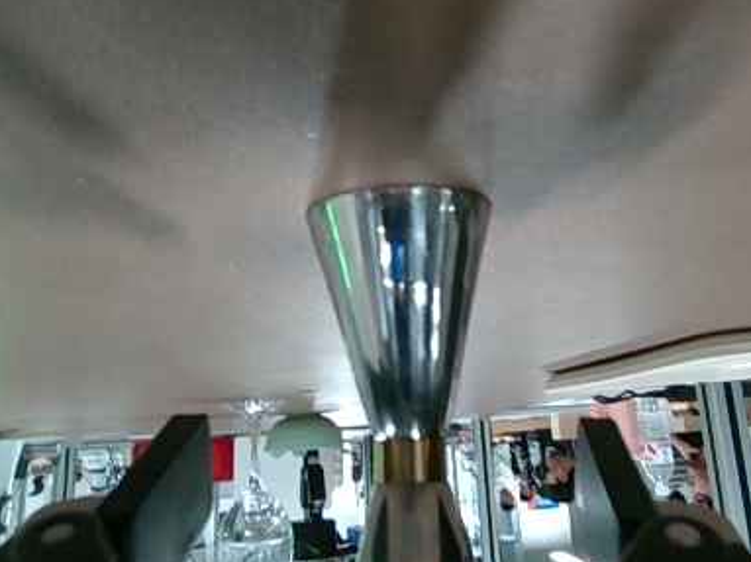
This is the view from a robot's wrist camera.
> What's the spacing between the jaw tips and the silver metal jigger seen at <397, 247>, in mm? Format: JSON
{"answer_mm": 51}
